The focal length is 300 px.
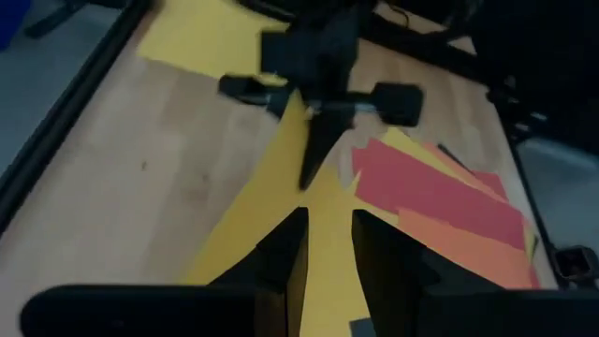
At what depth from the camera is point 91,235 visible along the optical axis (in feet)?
1.00

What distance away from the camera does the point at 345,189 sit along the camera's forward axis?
0.44 m

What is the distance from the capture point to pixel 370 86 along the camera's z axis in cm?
57.5

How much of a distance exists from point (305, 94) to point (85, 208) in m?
0.26

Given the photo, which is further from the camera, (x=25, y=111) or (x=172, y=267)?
(x=25, y=111)

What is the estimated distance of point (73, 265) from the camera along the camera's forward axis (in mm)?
288

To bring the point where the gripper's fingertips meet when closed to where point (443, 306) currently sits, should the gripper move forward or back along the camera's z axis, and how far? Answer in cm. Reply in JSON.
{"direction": "back", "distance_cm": 5.8}

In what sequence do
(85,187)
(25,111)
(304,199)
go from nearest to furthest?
(85,187) → (304,199) → (25,111)

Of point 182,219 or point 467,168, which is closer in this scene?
point 182,219

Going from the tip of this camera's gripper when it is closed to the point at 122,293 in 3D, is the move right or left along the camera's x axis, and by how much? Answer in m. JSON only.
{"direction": "left", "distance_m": 0.030}

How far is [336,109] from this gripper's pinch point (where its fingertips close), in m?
0.17

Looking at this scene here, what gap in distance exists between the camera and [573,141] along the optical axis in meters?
0.81

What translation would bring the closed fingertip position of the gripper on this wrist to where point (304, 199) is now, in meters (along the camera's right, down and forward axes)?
(-0.007, 0.019, 0.297)

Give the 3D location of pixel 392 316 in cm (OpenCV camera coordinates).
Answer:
(2.2, 3.5, 7.2)

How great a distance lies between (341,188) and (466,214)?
222 mm

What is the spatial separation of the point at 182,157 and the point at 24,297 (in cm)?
19.6

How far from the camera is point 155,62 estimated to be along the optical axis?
44.0 cm

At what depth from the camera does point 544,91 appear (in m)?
0.73

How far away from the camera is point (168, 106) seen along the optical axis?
41.1cm

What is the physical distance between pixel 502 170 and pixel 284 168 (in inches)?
19.88

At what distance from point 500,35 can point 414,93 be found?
0.61 metres

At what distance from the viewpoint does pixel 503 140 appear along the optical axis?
24.82 inches

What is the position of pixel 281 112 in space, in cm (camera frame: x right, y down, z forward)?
(-1.9, -5.4, 27.8)

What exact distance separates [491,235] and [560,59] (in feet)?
1.57

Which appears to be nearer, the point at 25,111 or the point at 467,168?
the point at 467,168

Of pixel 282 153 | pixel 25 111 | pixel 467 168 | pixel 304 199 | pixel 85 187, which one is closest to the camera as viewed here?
pixel 282 153

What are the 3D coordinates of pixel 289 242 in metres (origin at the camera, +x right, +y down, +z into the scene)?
(-0.003, 0.018, 0.076)
